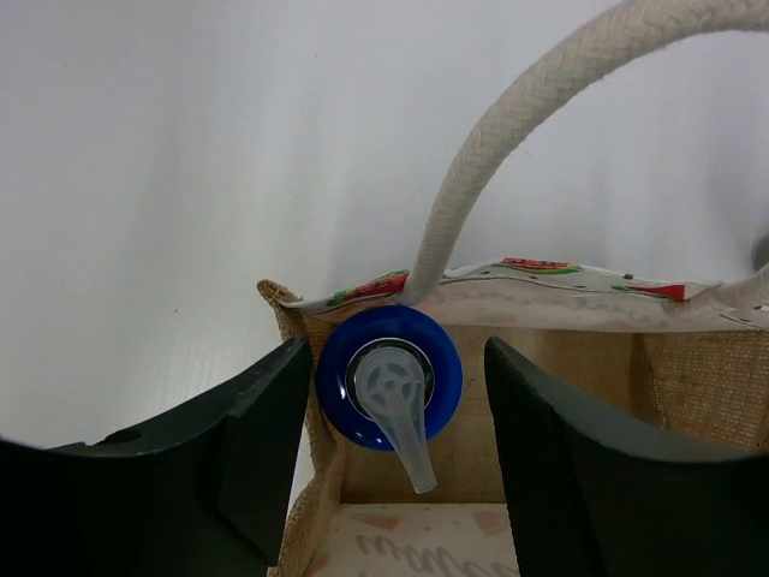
left or right of the gripper, the canvas bag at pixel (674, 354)? Reply in plain English.
In the photo, the canvas bag is found to the right of the gripper.
Would the gripper still be short of the canvas bag after advancing 23 mm in the direction it points? True or false?
True
